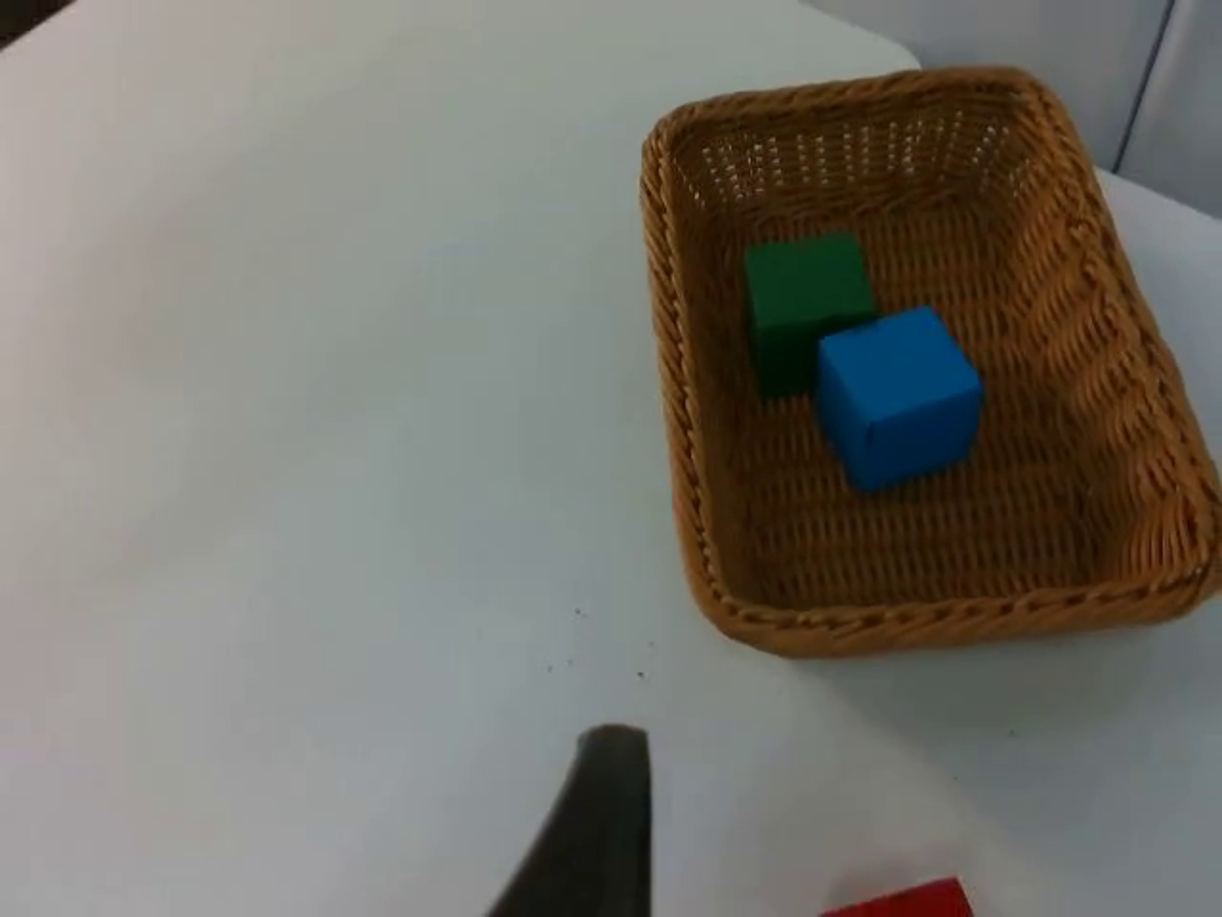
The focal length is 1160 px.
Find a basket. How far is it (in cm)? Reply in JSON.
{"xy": [680, 440], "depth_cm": 46.4}
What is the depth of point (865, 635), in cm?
40.8
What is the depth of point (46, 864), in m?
0.465
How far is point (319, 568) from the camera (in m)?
0.525
